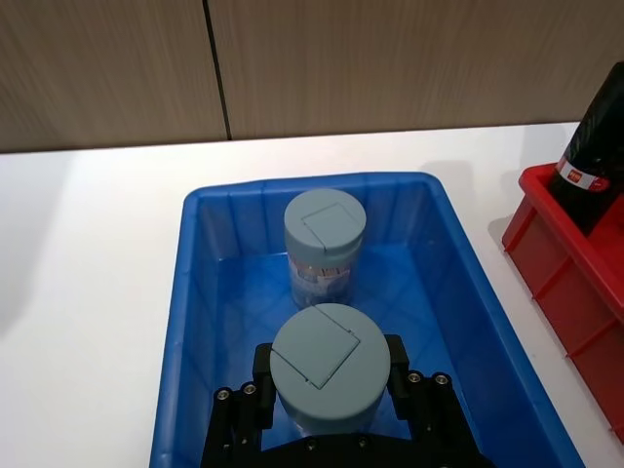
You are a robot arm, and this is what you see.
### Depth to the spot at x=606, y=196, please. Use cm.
Depth: 24.3 cm.

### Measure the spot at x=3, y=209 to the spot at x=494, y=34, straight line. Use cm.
approx 48.1 cm

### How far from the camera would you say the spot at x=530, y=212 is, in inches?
It's about 11.0 in away.

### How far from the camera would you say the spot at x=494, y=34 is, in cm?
It's about 36.6 cm away.

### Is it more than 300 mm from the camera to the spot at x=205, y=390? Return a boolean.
false

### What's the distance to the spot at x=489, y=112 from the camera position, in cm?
Roughly 43.3 cm from the viewpoint.

